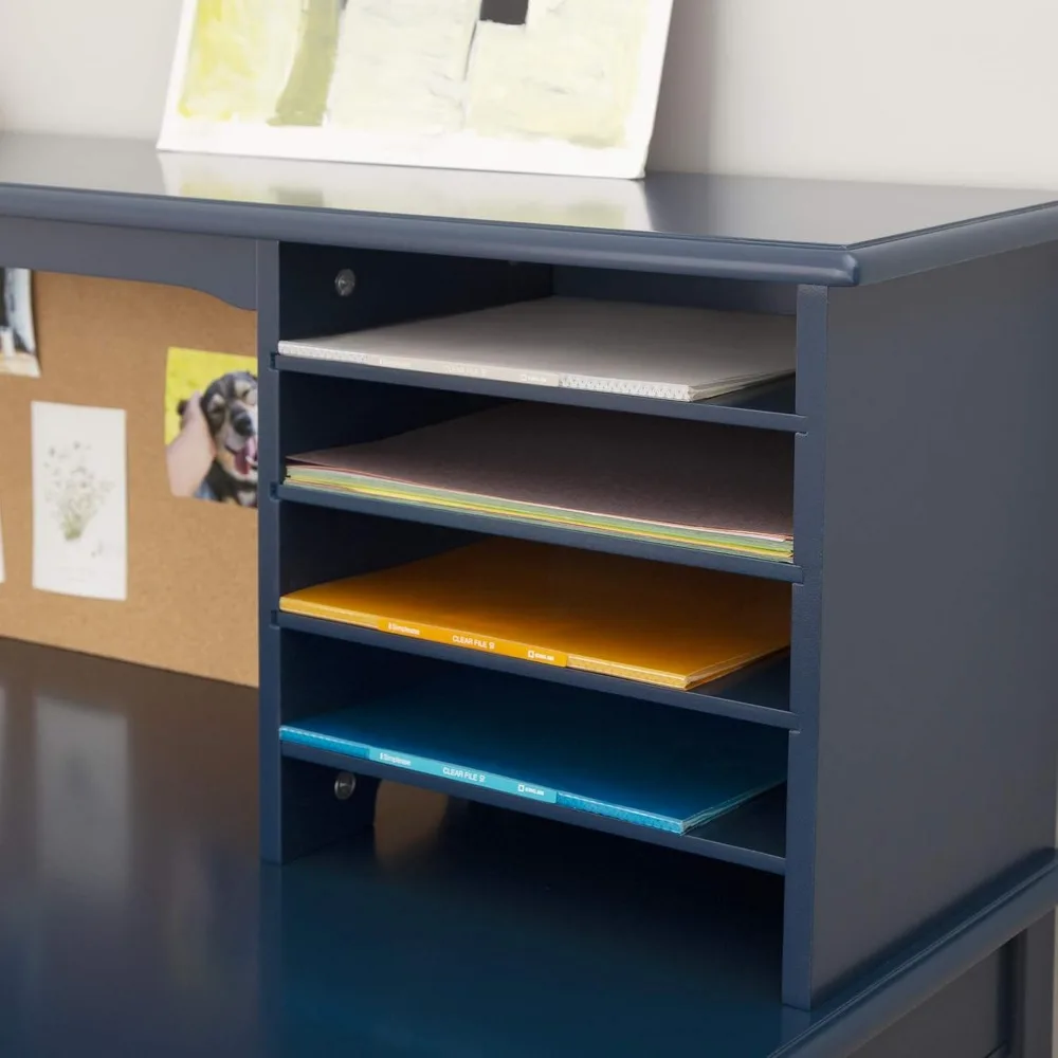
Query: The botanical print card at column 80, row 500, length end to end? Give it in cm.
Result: Around 13.3 centimetres
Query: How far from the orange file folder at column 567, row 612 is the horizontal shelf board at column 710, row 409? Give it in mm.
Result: Around 215 millimetres
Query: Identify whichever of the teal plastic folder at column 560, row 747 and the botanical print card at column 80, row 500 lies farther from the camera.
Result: The botanical print card
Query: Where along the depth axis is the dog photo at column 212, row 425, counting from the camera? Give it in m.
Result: Around 1.876 metres
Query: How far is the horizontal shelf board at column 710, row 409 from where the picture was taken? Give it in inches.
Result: Around 53.7 inches
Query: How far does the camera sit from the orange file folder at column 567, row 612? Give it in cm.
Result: Around 154.0 centimetres
